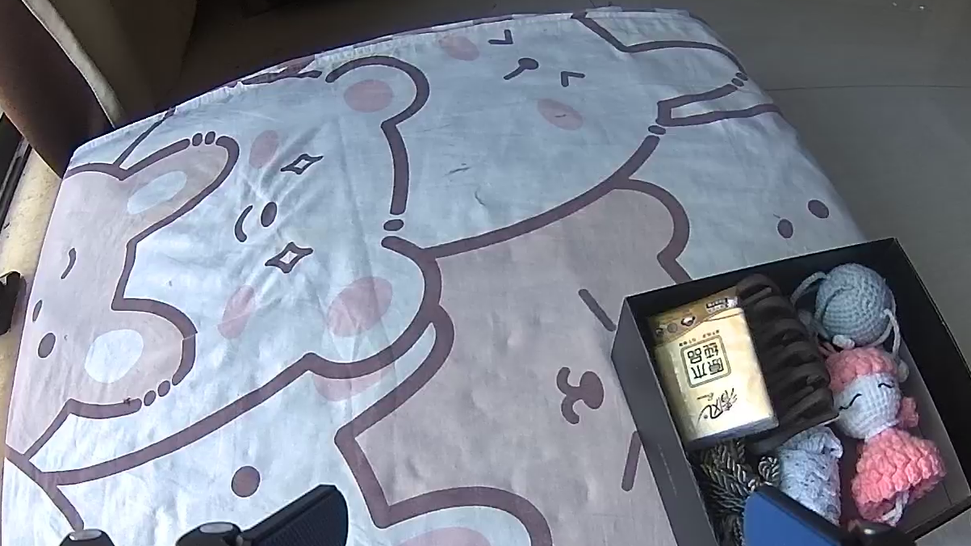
Query: Imagine looking back at the camera from the far side of the scene. Would the pink crochet doll be on your right or left compared to the tan packet at pixel (706, 361)?
Result: left
Query: If I poke the right side of the tan packet at pixel (706, 361), as seen in the image, does it move closer to the pink crochet doll?
Result: no
Query: Suppose the image is cut down the middle and the two halves trade places. Would the part of the black box at pixel (957, 423) then sit in the right-hand half?
Result: no
Query: A hand reaching in from which edge of the photo is less likely to knock the black box at pixel (957, 423), left or right?
Result: left
